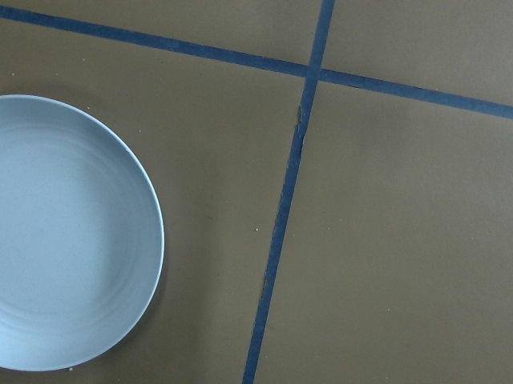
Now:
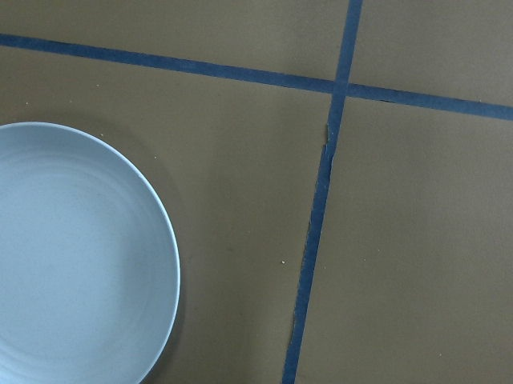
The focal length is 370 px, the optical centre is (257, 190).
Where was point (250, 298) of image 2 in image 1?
[227, 261]
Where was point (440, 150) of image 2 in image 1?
[399, 133]
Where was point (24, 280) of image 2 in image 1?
[16, 243]
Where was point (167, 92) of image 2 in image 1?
[151, 69]
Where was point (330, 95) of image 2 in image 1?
[304, 79]
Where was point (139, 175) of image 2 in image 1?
[125, 148]
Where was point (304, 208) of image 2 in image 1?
[277, 182]
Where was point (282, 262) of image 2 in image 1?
[256, 230]
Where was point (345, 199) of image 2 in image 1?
[313, 175]
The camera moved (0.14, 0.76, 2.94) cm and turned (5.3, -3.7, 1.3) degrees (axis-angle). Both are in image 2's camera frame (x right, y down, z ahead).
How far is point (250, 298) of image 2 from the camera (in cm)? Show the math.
In image 1: (227, 261)
Lens distortion: small
Corrected for the turn = (227, 261) rotated by (-5.3, 3.7, -1.3) degrees = (253, 297)
Parallax in x = 253 - 250 = 3 px, too small to triangulate
Estimated depth ≈ 29.0 cm
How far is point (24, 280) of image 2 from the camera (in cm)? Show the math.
In image 1: (16, 243)
Lens distortion: small
Corrected for the turn = (16, 243) rotated by (-5.3, 3.7, -1.3) degrees = (46, 281)
Parallax in x = 46 - 24 = 22 px
Pixels from centre = 46 - 257 = -211 px
Depth = (focal length * move right - pixels from centre * move ahead) / parallax = (370 * 0.14 - (-211) * 2.94) / 22 = (51.8 - (-620.34)) / 22 = 672.14 / 22 = 30.6 cm
